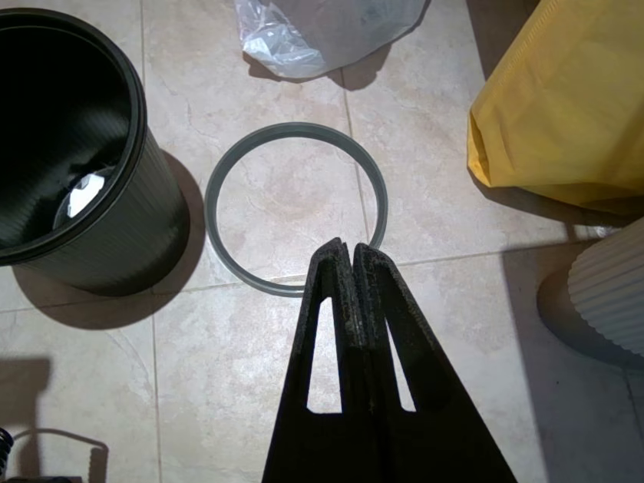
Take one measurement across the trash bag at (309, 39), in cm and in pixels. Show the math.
Physical size ≈ 23.2 cm
Edge pixels: (240, 39), (395, 39)
Size in pixels = 395 − 240 = 155 px
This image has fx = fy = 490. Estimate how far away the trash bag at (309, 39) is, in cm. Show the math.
Depth = focal length × physical size ÷ size in pixels = 490 × 23.2 ÷ 155 = 73.3 cm
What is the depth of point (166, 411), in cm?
63.5
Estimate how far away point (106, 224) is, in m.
0.448
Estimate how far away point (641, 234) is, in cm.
45.3
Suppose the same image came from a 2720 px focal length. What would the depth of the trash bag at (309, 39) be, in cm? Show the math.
Depth = focal length × physical size ÷ size in pixels = 2720 × 23.2 ÷ 155 = 407.1 cm
